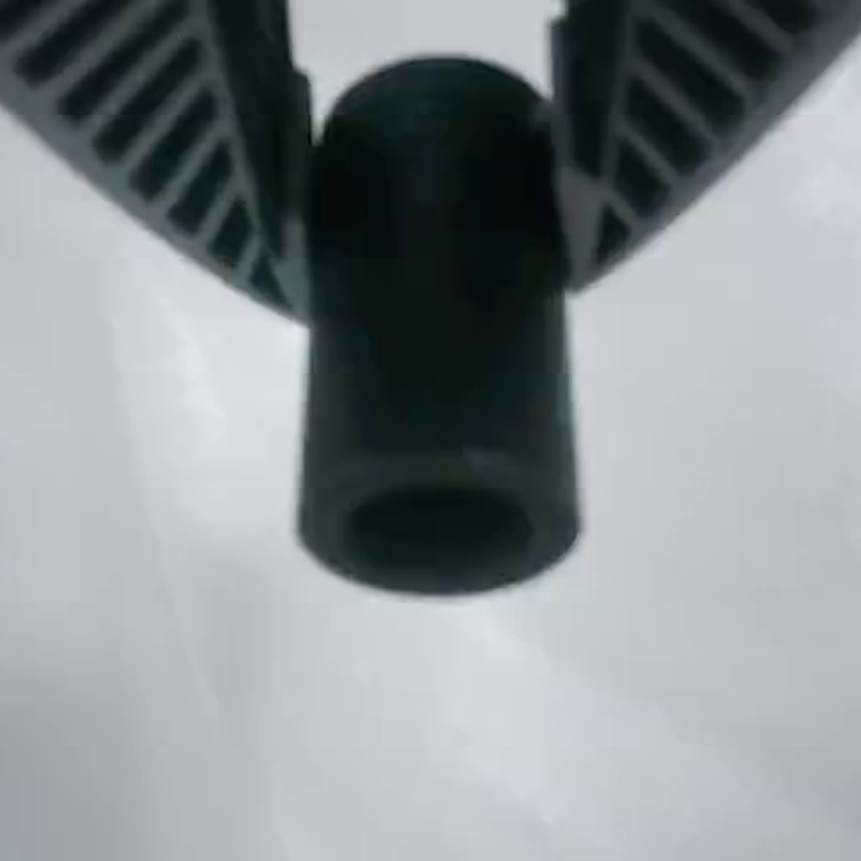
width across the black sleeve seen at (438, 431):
3.7 centimeters.
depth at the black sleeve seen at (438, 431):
10.2 centimeters.
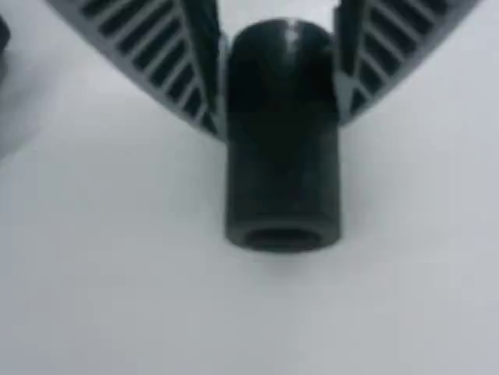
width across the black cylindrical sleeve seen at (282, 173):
2.8 centimeters.
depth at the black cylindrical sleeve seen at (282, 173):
8.0 centimeters.
